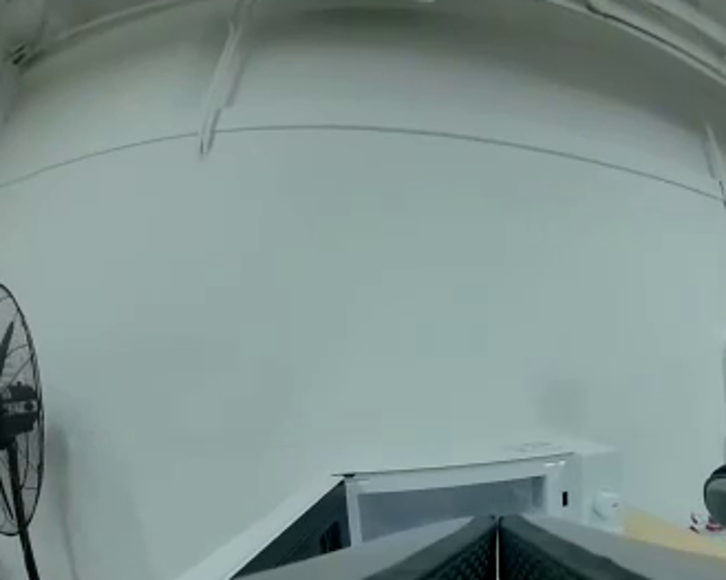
Input: what's the gap in depth from the surface at (x=212, y=439) to the surface at (x=468, y=170)
Use a full sentence.
Output: Relative to the camera, the surface at (x=468, y=170) is deeper than the surface at (x=212, y=439) by 22.1 centimetres.
Input: Please report the distance between the lens and the surface at (x=215, y=287). Use a full sentence.
Output: Seen from the camera, the surface at (x=215, y=287) lies at a depth of 118.5 centimetres.
Input: Please tell me the depth of the surface at (x=422, y=422) as seen from the camera. Tell me briefly.
Output: The depth of the surface at (x=422, y=422) is 98.7 centimetres.
Input: the depth at the surface at (x=682, y=439)? Use a full sentence.
Output: Relative to the camera, the surface at (x=682, y=439) sits at a depth of 83.6 centimetres.
